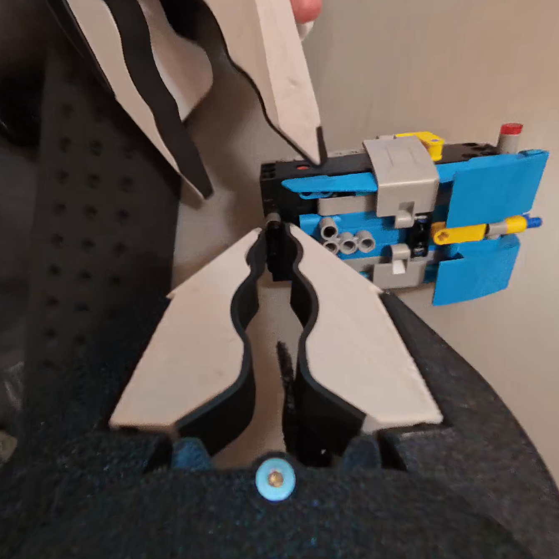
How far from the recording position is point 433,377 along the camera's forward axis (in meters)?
0.07

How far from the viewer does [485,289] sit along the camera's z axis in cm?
15.9

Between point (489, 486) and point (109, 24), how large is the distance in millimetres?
190

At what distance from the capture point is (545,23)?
0.18 meters

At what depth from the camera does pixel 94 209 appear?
0.22 m

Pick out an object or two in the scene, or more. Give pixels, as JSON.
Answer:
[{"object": "short black pin", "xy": [273, 245]}]

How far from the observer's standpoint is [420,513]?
49 mm

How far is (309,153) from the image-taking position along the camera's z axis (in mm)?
134

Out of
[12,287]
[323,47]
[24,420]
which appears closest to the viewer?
[323,47]

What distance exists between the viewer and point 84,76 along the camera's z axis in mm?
210

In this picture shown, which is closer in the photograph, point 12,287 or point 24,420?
point 24,420

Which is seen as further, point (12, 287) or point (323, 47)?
point (12, 287)

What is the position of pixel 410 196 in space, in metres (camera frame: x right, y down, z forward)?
(0.053, -0.034, 0.135)

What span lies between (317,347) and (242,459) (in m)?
0.19

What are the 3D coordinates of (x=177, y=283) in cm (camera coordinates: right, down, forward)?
(-7.1, 0.2, 23.2)

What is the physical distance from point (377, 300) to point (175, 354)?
0.05m

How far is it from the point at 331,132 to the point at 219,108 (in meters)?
0.07

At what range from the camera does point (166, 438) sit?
0.06m
